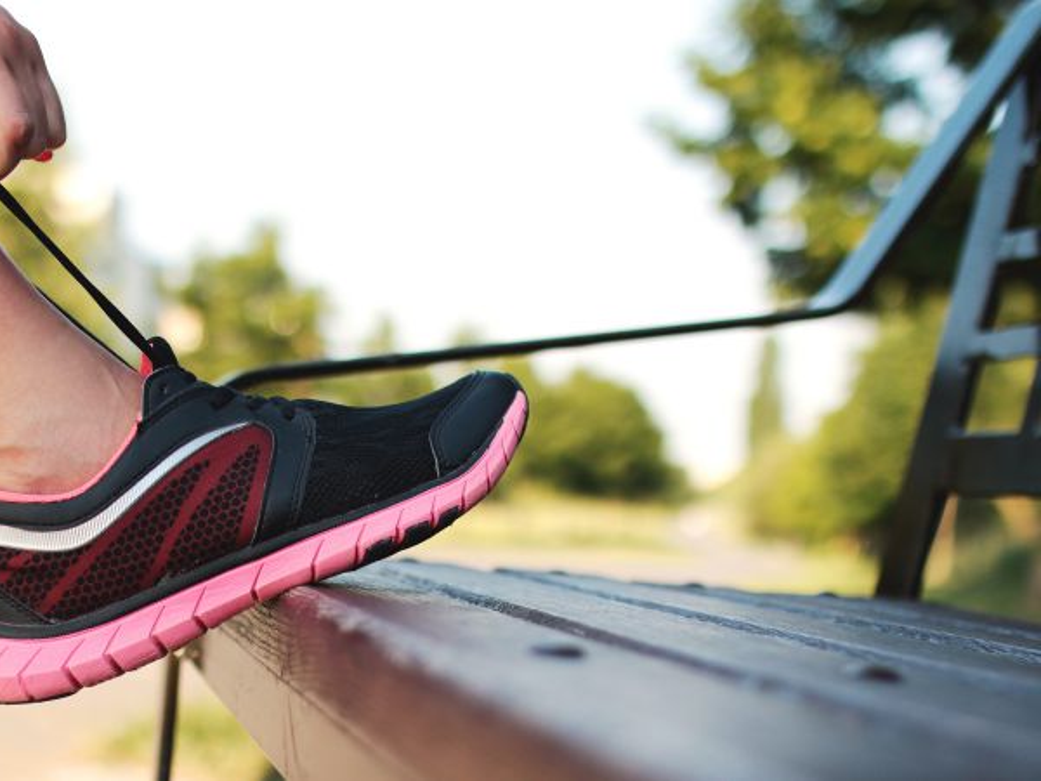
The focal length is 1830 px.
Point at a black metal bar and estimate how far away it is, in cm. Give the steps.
Location: (512, 346)
Edges: (226, 382), (840, 309)
Size in pixels = sqrt((840 - 226)**2 + (382 - 309)**2) = 618 px
True size ~ 42.8 cm
Depth = focal length * true size / size in pixels = 1830 * 42.8 / 618 = 126.7 cm
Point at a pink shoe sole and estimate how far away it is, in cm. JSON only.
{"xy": [222, 590], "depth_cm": 80.7}
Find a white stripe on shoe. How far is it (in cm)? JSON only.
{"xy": [94, 521], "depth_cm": 81.1}
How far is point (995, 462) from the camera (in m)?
1.189
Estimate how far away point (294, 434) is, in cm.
84.5
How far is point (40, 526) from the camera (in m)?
0.811
